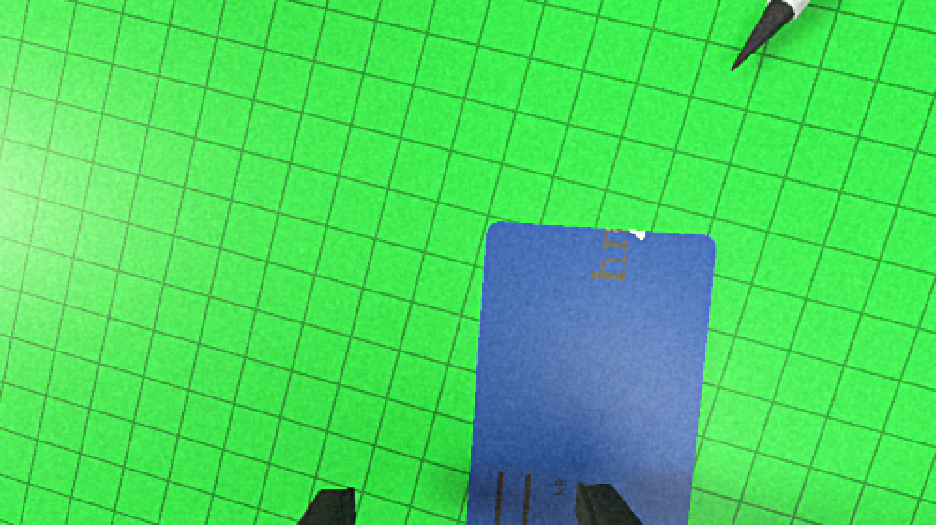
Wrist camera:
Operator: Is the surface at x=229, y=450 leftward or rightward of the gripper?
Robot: left
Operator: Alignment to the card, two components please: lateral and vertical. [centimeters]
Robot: right by 3.0 cm and up by 1.9 cm
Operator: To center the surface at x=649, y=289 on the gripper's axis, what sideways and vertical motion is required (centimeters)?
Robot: right by 4.4 cm and up by 4.3 cm
